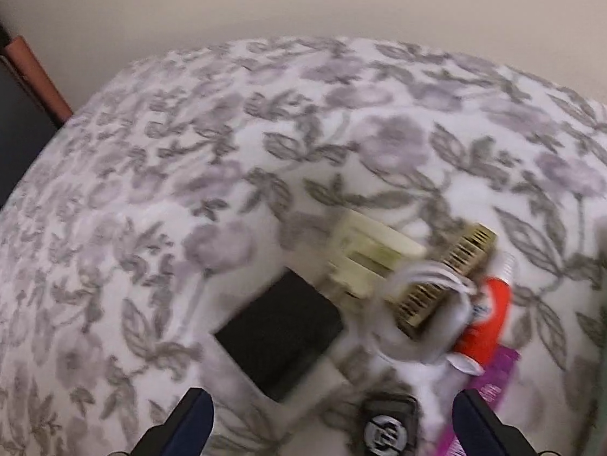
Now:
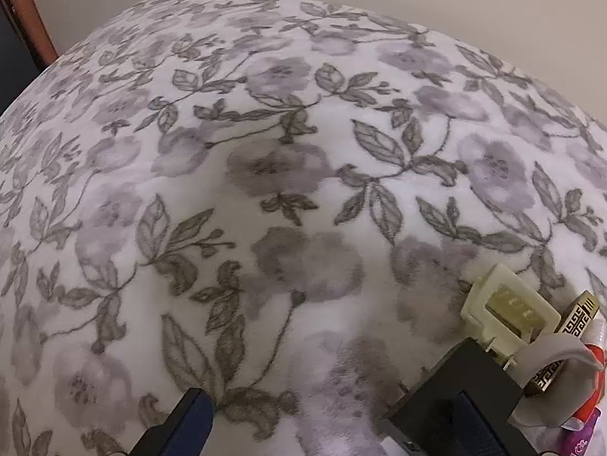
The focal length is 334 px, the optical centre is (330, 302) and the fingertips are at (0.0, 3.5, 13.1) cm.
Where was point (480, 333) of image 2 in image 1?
[337, 275]
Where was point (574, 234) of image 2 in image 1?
[478, 178]
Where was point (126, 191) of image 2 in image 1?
[109, 218]
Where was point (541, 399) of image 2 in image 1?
[416, 337]
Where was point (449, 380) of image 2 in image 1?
[259, 309]
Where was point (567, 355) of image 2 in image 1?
[415, 279]
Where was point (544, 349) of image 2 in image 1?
[397, 280]
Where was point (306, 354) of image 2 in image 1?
[210, 313]
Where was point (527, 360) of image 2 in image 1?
[382, 294]
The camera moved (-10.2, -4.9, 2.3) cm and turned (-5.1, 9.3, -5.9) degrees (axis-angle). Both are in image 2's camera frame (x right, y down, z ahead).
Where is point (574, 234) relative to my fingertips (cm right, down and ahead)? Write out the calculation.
Match in image 1: (478, 178)
Lens distortion: too large to triangulate
Depth ≈ 19.9 cm
Right of the camera ≈ 18.5 cm
Down from the camera ≈ -5.1 cm
Offset = (right, down, depth) - fingertips = (18.5, -5.1, 19.9) - (0.0, 3.5, 13.1) = (18.5, -8.6, 6.8) cm
Between the fingers? no
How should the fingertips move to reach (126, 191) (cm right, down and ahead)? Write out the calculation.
Match in image 1: (109, 218)
Lens distortion: too large to triangulate
Depth ≈ 20.9 cm
Right of the camera ≈ -15.5 cm
Down from the camera ≈ -8.4 cm
Offset = (right, down, depth) - fingertips = (-15.5, -8.4, 20.9) - (0.0, 3.5, 13.1) = (-15.5, -11.9, 7.8) cm
Between the fingers? no
